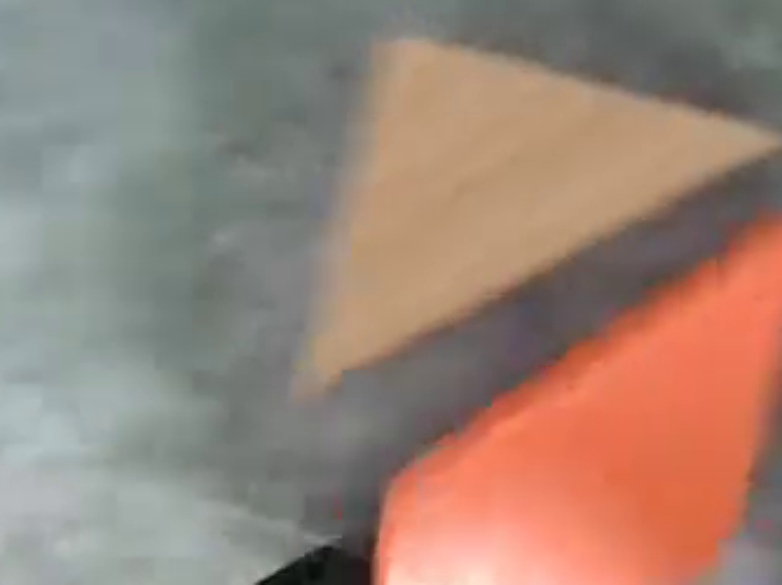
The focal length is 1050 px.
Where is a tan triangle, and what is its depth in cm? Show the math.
Position in the image: (488, 197)
Edge pixels: (426, 38), (547, 268)
Apparent size = sqrt((547 - 426)^2 + (268 - 38)^2) = 260 px
Real size ≈ 2.4 cm
Depth = focal length * real size / apparent size = 1050 * 2.4 / 260 = 9.7 cm
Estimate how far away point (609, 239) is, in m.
0.101
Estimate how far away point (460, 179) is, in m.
0.098
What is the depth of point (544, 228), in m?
0.099
